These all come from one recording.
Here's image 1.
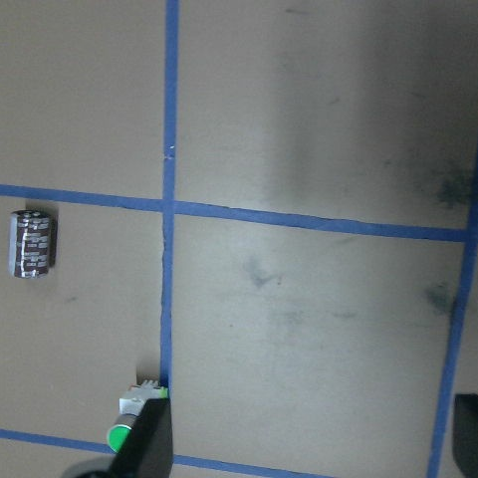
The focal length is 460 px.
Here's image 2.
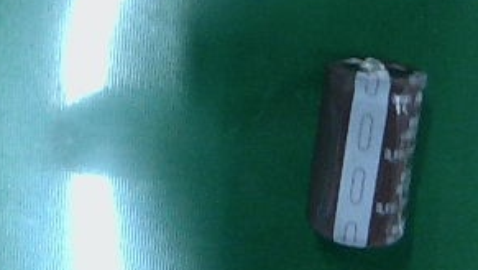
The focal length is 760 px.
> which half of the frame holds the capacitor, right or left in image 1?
Left
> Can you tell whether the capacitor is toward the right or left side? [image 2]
Right
